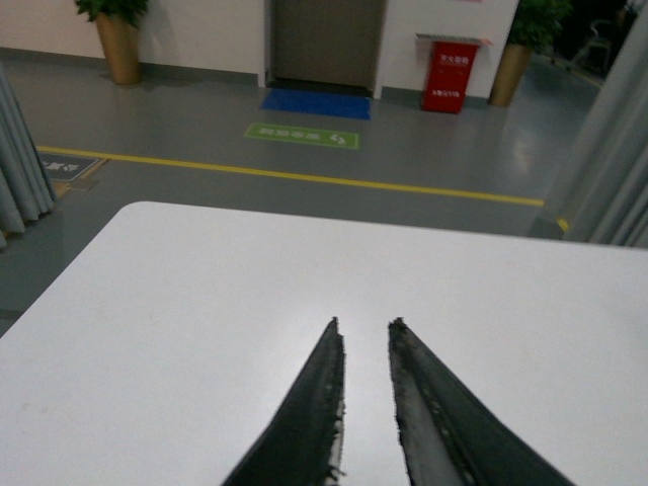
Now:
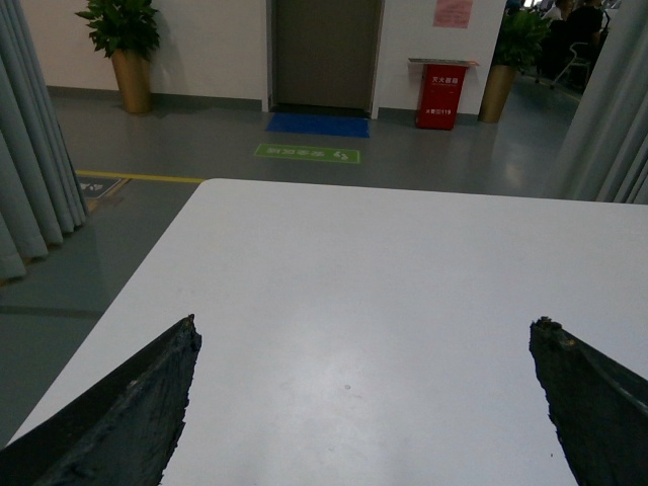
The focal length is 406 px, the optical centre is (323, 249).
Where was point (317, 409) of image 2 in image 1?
out of view
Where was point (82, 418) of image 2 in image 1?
on the gripper
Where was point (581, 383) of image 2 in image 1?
on the gripper
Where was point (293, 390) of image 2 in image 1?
out of view
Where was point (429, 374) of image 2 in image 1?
out of view
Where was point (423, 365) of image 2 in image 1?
out of view
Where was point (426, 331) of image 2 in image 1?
out of view
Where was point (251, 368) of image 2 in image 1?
out of view
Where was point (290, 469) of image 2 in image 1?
out of view
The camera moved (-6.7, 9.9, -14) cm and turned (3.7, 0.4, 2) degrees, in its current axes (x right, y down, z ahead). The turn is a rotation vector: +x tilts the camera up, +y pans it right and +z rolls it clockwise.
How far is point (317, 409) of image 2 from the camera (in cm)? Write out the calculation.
In image 1: out of view, so can't triangulate
Estimated depth ≈ 32.6 cm
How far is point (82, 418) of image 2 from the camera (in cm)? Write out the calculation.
In image 1: it moves with the camera, so can't triangulate
Estimated depth ≈ 6.5 cm
